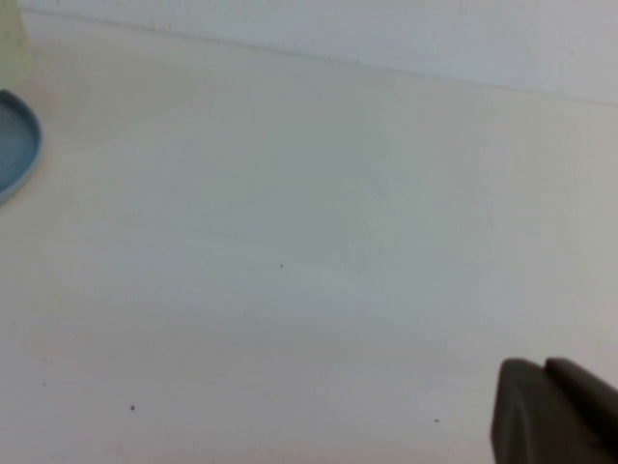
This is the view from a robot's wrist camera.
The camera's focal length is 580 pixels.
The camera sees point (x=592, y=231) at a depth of 43.1 cm.
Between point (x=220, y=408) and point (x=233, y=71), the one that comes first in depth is point (x=220, y=408).
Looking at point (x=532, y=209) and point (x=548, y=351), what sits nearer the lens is point (x=548, y=351).
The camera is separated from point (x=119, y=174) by 38.4 cm.
